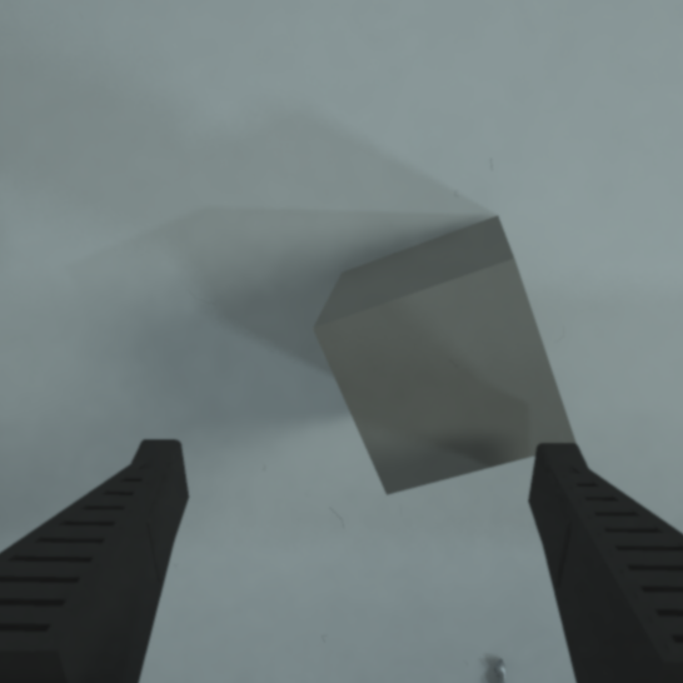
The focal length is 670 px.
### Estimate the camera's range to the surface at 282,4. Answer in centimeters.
17.3 cm, roughly.

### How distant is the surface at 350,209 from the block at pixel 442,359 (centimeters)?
Estimated: 6.0 cm.

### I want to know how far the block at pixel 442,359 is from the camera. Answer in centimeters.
It's about 15.2 cm away.

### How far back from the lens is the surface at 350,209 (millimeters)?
Close to 190 mm.

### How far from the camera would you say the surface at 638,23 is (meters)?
Estimated at 0.163 m.

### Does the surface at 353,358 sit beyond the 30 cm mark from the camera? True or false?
false

